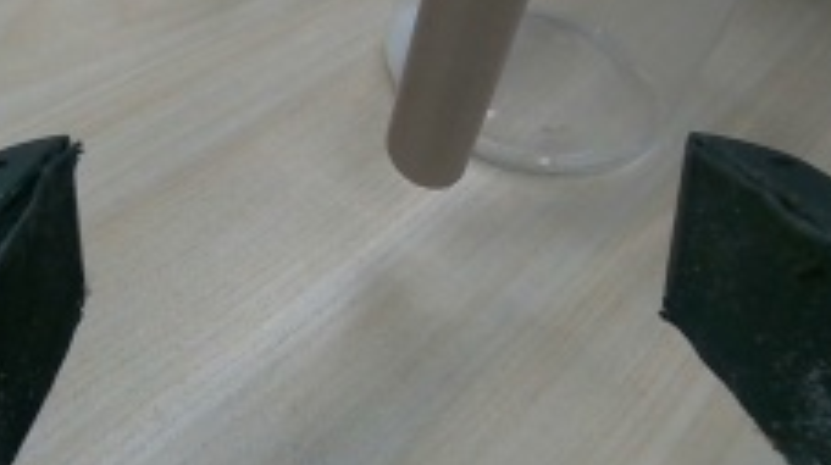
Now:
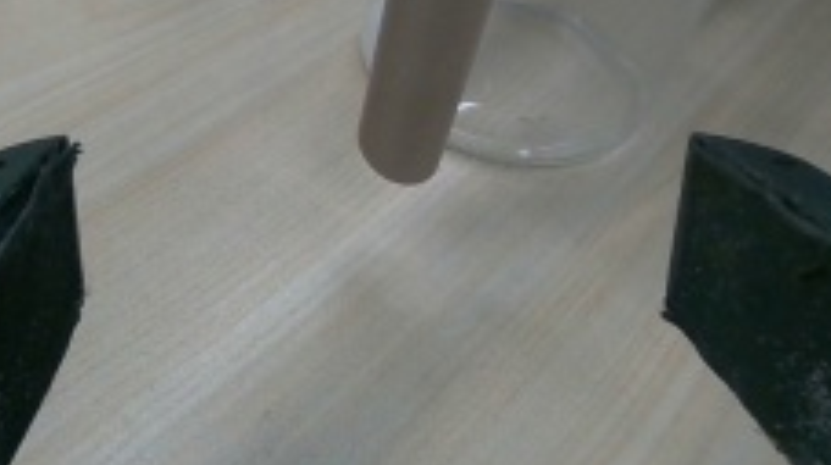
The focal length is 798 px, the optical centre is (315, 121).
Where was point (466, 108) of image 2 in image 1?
[491, 115]
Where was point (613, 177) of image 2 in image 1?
[632, 187]
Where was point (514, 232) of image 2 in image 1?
[535, 238]
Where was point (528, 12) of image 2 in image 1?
[555, 23]
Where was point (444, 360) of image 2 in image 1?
[467, 361]
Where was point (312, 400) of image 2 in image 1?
[339, 397]
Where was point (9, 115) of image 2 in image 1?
[42, 114]
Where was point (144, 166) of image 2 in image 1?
[174, 166]
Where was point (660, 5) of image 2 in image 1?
[684, 18]
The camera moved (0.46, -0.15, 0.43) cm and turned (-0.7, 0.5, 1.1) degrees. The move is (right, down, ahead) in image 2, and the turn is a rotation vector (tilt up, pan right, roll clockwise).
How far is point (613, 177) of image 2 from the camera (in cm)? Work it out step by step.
In image 1: (632, 187)
Lens distortion: small
Without the rotation = (632, 187) rotated by (0.7, -0.5, -1.1) degrees = (625, 171)
Parallax in x = 625 - 613 = 12 px
Pixels from centre = 625 - 315 = 310 px
Depth = (focal length * move right - pixels from centre * move ahead) / parallax = (798 * 0.46 - 310 * 0.43) / 12 = (367.08 - 133.3) / 12 = 233.78 / 12 = 19.5 cm
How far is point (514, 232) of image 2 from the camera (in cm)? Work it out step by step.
In image 1: (535, 238)
Lens distortion: small
Without the rotation = (535, 238) rotated by (0.7, -0.5, -1.1) degrees = (529, 224)
Parallax in x = 529 - 514 = 15 px
Pixels from centre = 529 - 315 = 214 px
Depth = (focal length * move right - pixels from centre * move ahead) / parallax = (798 * 0.46 - 214 * 0.43) / 15 = (367.08 - 92.02) / 15 = 275.06 / 15 = 18.3 cm
